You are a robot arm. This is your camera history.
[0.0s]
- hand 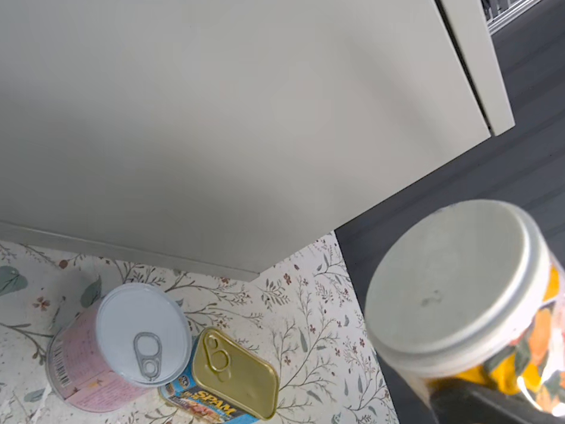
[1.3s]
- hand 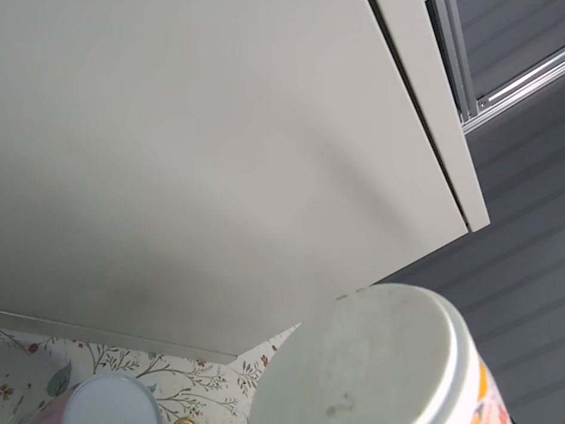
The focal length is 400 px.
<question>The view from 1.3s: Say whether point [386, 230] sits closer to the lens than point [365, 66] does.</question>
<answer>No.</answer>
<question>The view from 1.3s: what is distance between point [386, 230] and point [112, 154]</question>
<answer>Approximately 8.5 inches.</answer>
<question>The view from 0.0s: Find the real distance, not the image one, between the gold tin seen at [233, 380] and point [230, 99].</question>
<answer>Approximately 8.9 inches.</answer>
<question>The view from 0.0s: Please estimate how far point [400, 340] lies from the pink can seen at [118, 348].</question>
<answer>Approximately 9.0 inches.</answer>
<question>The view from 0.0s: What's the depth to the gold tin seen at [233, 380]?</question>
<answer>Approximately 14.2 inches.</answer>
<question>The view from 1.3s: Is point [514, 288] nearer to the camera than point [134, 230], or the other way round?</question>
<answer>Point [134, 230].</answer>
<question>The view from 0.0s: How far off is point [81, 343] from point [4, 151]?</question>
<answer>Approximately 4.6 inches.</answer>
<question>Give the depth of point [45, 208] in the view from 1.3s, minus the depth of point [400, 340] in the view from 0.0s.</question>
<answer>5.1 inches.</answer>
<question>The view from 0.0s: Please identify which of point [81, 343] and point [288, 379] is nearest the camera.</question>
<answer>Point [81, 343].</answer>
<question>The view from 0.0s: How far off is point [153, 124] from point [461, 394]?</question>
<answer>Approximately 9.1 inches.</answer>
